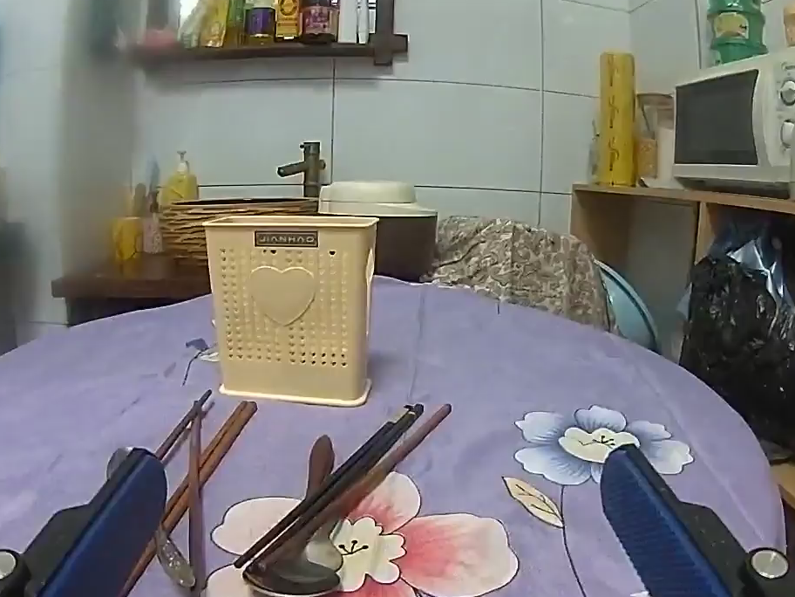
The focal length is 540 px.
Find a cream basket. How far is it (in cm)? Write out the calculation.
Pixel: (293, 283)
Edge pixels: (287, 399), (289, 216)
Size in pixels = √((289 - 287)² + (399 - 216)²) = 183 px
Actual size ≈ 16.7 cm
Distance = focal length · actual size / size in pixels = 540 · 16.7 / 183 = 49.3 cm
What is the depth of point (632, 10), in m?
1.424
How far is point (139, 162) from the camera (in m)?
1.456
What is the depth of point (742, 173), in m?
0.834
